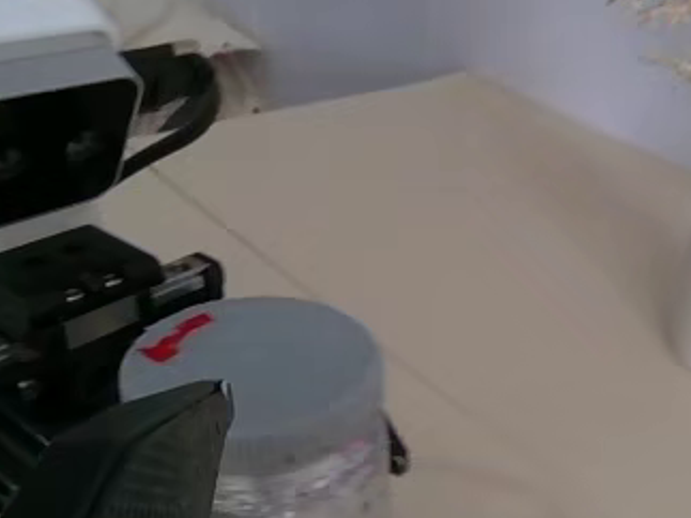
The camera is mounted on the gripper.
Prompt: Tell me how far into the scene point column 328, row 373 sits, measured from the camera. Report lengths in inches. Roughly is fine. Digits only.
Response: 7

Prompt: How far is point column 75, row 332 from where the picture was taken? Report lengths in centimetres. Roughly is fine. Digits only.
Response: 19

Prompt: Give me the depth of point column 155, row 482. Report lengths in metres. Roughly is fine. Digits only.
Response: 0.08

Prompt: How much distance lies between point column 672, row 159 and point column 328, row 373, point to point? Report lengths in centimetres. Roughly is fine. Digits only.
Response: 68

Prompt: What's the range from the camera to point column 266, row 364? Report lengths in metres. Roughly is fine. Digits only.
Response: 0.17

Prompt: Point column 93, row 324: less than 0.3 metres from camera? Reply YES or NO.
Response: YES

